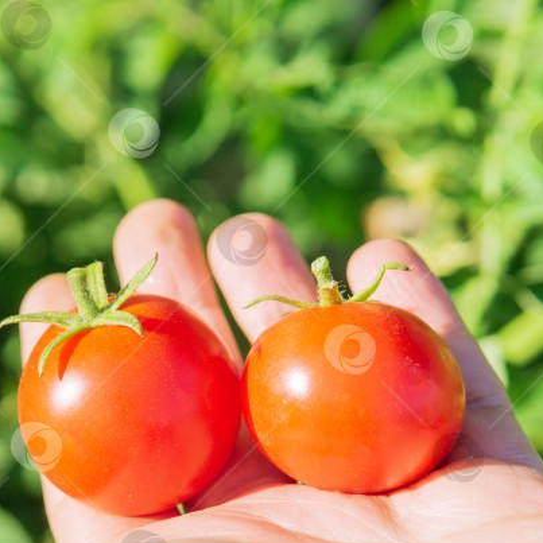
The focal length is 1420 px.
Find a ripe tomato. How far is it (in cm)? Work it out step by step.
Pixel: (130, 406)
Endpoints: (19, 419), (237, 392)
Size in pixels = sqrt((237 - 19)^2 + (419 - 392)^2) = 220 px
Actual size: about 3.7 cm
Depth = focal length * actual size / size in pixels = 1420 * 3.7 / 220 = 23.9 cm
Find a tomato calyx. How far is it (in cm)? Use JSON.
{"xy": [88, 306], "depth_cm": 24.1}
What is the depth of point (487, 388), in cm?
26.5
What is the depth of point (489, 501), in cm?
23.6
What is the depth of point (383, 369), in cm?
23.3
